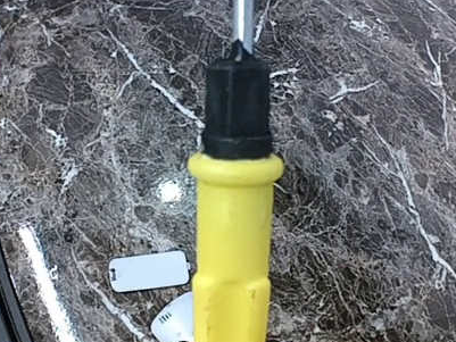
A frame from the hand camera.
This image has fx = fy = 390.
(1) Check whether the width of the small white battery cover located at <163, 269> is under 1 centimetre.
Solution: No
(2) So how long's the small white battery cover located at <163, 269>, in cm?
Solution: Approximately 6.2 centimetres
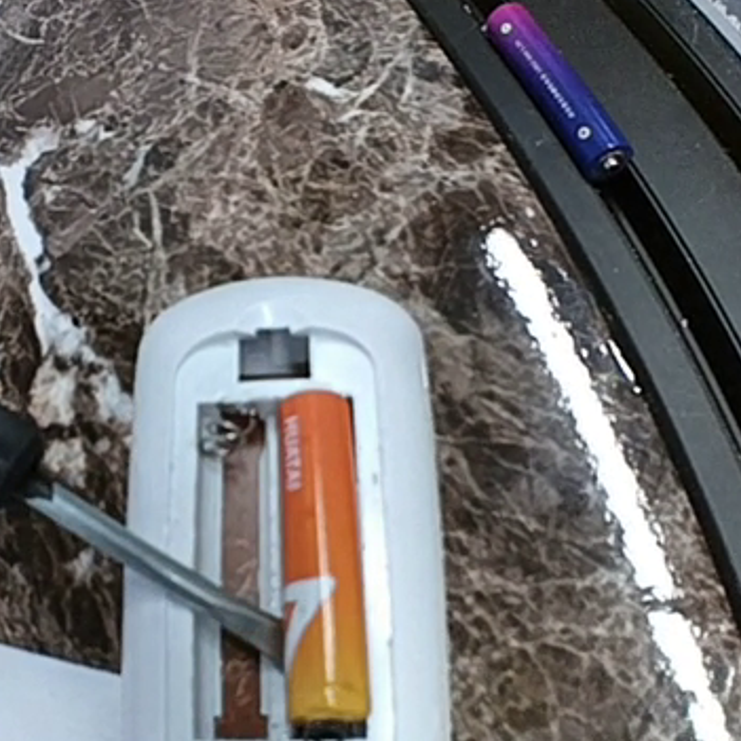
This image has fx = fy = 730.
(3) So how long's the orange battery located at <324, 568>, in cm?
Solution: Approximately 4.3 centimetres
